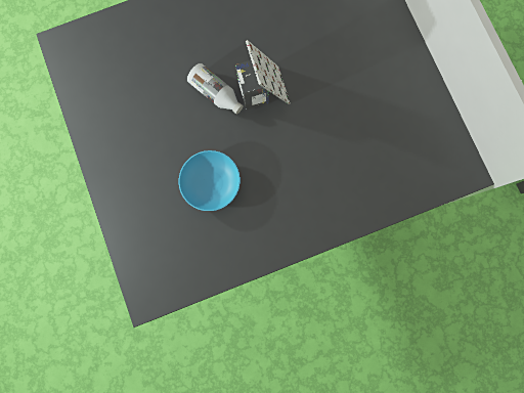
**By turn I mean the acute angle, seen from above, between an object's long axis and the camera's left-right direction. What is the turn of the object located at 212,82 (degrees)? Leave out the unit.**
41

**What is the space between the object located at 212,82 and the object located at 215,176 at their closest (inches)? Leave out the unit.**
4.9

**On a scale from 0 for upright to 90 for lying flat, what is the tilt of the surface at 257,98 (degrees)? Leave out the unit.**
0

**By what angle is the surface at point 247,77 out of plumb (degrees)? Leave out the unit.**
90

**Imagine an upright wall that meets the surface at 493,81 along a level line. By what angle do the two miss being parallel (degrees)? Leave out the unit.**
0

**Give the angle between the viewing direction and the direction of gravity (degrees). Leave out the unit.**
9

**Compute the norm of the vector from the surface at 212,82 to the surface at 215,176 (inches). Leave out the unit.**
10.3

